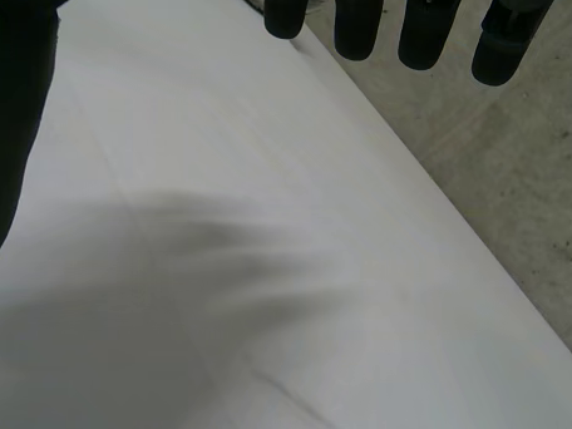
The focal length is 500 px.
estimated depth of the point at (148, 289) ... 18 cm
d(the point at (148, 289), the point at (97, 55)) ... 16 cm
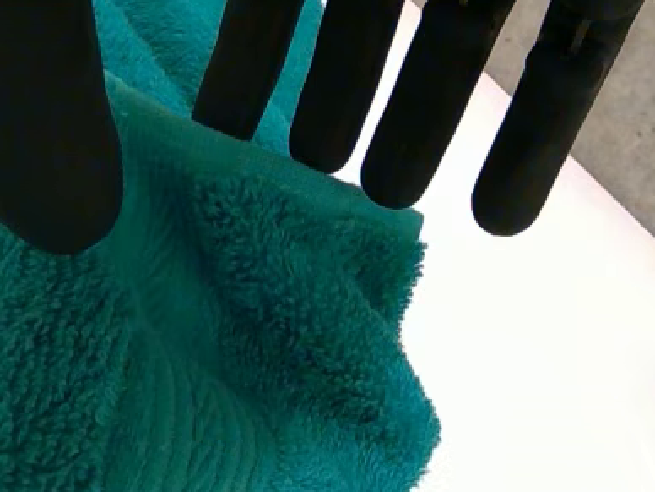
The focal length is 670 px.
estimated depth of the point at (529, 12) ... 67 cm
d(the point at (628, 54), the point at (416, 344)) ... 49 cm
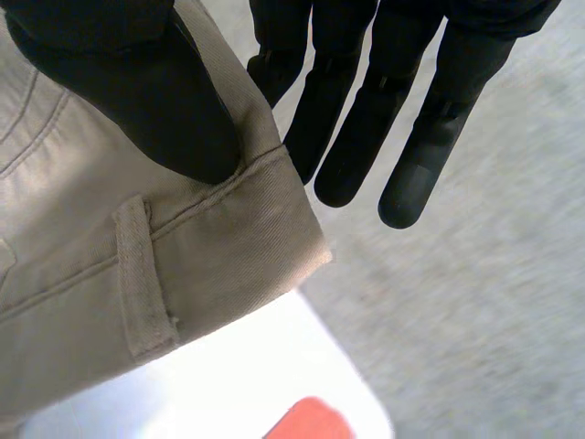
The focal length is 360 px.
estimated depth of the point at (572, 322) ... 58 cm
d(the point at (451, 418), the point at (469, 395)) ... 6 cm
